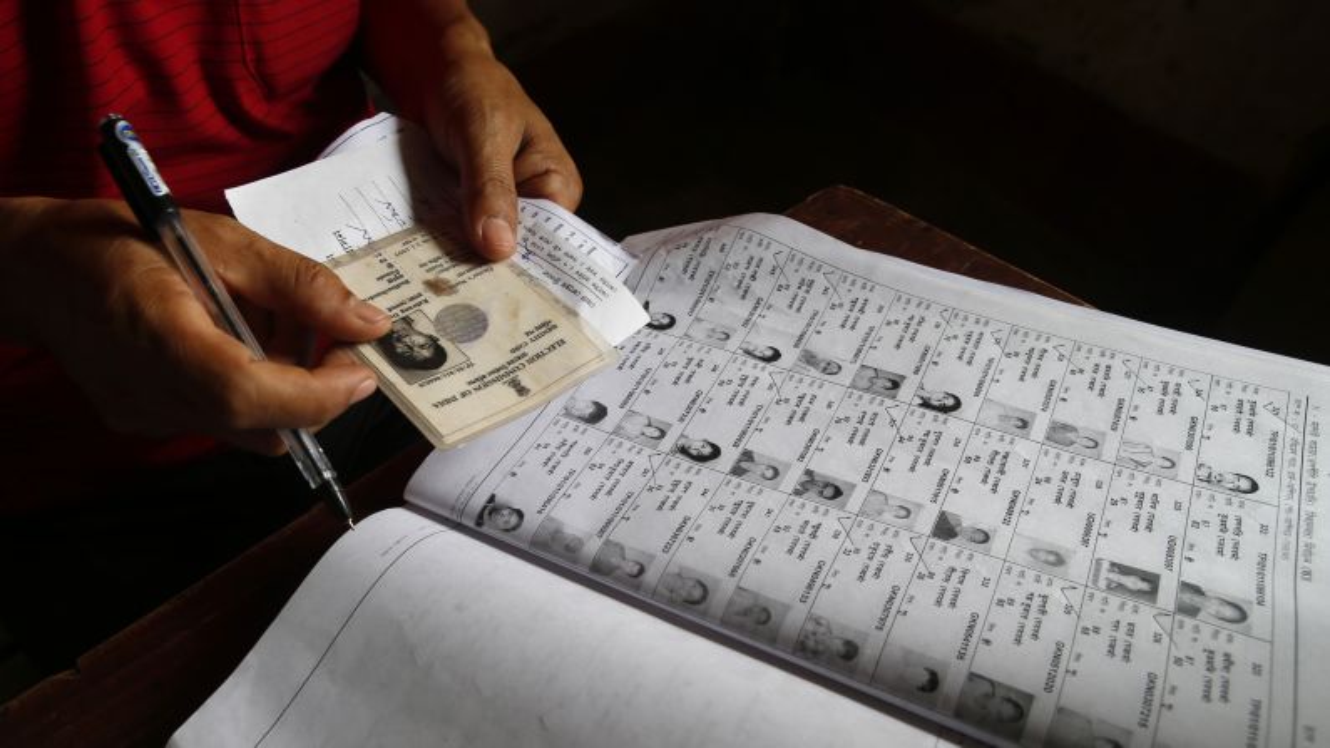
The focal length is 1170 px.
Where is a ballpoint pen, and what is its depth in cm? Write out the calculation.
Position in the image: (203, 278)
Opposite edges: (102, 121), (353, 526)
Size in pixels = √((353 − 102)² + (526 − 121)²) = 476 px
True size ≈ 14.0 cm
Depth = focal length × true size ÷ size in pixels = 1170 × 14.0 ÷ 476 = 34.4 cm
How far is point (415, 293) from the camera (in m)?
0.416
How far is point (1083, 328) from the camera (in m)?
0.409
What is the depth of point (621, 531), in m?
0.357
